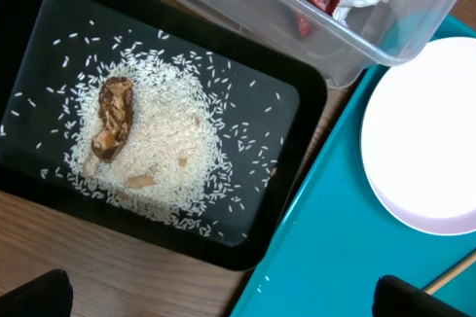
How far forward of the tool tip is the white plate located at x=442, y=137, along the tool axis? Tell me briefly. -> 22.7 centimeters forward.
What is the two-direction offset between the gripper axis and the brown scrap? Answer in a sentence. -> Shift it 9.1 centimeters left and 0.1 centimeters up.
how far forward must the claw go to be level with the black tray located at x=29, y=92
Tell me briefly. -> Estimated 21.2 centimeters.
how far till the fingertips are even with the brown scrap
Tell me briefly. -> 18.7 centimeters forward.
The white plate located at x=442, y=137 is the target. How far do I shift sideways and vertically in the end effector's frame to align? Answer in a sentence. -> The gripper should go 21.8 centimeters right and 3.1 centimeters down.
